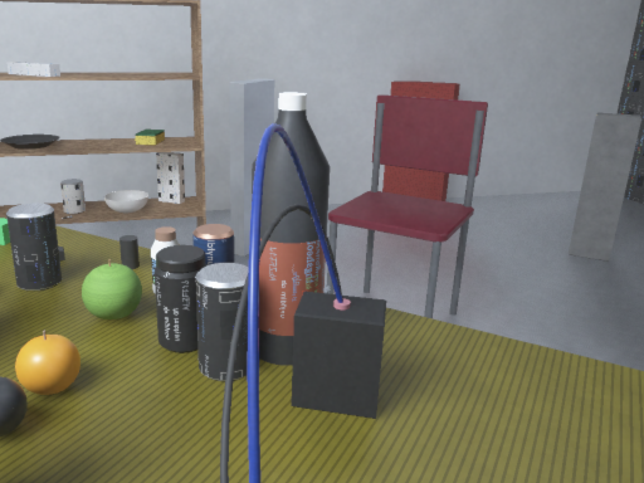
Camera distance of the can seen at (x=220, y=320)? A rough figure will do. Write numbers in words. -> Sixty-one centimetres
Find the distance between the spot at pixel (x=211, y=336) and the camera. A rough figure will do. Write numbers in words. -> Sixty-two centimetres
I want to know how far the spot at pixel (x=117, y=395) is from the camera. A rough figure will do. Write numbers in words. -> Sixty-one centimetres
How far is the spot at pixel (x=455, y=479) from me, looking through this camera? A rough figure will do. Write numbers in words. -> Fifty-three centimetres
